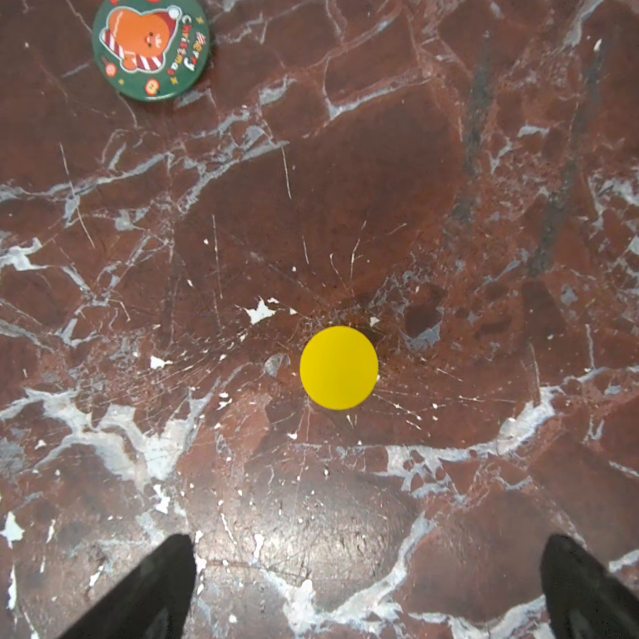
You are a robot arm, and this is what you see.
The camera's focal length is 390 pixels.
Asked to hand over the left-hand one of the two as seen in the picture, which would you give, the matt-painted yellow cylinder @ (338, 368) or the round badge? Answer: the round badge
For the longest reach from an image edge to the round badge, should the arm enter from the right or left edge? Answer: right
